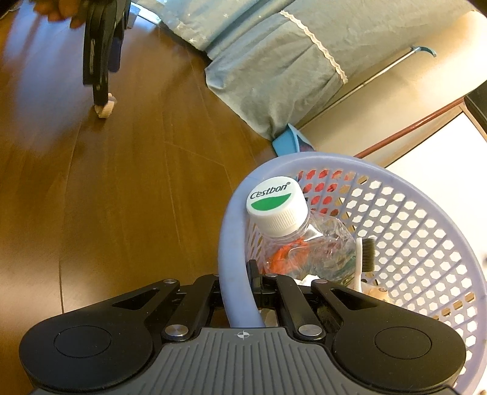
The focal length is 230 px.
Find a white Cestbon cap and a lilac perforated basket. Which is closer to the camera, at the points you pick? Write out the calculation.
White Cestbon cap: at (278, 209), depth ≈ 11.3 cm
Lilac perforated basket: at (426, 263), depth ≈ 17.5 cm
Comparison: 11.3 < 17.5
Closer to the camera: white Cestbon cap
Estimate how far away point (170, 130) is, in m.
0.386
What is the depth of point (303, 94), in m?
0.655
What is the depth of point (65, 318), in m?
0.049
